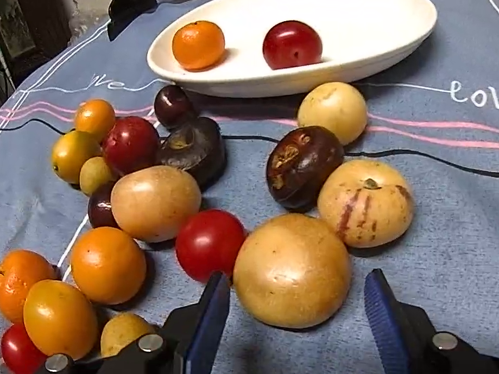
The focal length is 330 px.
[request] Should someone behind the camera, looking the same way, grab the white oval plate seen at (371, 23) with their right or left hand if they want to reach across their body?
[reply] Left
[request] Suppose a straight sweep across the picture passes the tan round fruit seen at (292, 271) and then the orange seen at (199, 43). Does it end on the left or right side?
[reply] Left
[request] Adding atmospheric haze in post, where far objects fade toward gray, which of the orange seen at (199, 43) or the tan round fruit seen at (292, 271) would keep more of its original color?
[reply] The tan round fruit
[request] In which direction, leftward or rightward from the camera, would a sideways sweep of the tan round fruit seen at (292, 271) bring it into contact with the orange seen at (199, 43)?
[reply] Leftward
